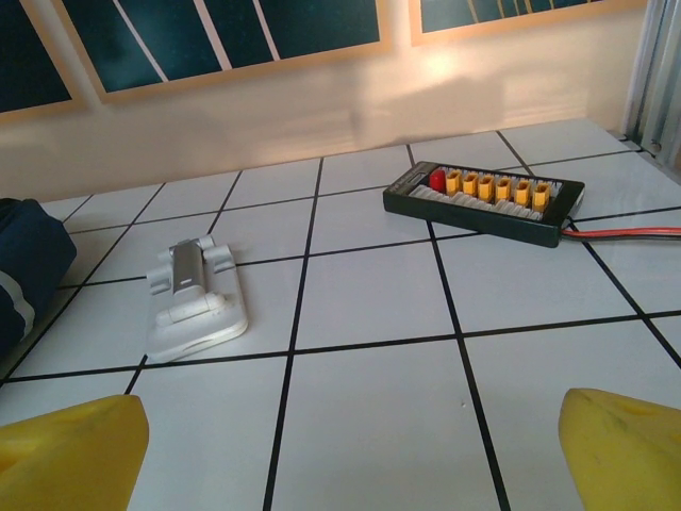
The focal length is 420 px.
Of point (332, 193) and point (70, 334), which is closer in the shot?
point (70, 334)

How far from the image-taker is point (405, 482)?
0.181m

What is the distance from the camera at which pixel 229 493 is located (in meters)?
0.192

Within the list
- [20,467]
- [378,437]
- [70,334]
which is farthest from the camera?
[70,334]

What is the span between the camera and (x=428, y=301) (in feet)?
0.885

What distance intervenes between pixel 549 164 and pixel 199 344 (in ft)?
1.108

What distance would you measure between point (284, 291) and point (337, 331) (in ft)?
0.201

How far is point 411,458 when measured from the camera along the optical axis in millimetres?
190

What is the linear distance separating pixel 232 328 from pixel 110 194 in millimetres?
357

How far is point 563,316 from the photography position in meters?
0.240

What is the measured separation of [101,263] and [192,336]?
7.18 inches

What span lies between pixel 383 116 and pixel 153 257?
281mm

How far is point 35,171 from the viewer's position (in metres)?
0.525

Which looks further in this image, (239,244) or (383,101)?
(383,101)

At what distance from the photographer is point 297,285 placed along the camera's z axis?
0.307m

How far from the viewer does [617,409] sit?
0.253 feet

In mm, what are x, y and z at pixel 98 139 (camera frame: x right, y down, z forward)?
(-289, -143, 497)

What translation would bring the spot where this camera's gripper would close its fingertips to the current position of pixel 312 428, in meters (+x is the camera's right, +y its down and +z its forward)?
(-0.016, 0.050, 0.118)

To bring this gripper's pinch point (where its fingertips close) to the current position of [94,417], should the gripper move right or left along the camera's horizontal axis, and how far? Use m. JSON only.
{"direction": "left", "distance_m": 0.048}

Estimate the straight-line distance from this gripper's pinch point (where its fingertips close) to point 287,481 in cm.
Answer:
12.2

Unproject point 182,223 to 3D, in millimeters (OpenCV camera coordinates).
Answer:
(-159, -37, 423)

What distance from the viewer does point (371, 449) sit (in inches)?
7.72

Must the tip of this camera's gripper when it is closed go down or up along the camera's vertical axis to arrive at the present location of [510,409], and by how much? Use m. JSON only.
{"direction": "down", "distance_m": 0.037}

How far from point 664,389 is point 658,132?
33.7 centimetres

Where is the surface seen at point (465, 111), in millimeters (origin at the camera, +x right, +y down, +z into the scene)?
(137, -163, 458)

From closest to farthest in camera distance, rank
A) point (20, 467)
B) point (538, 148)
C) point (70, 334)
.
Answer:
point (20, 467), point (70, 334), point (538, 148)

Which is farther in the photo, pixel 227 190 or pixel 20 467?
pixel 227 190
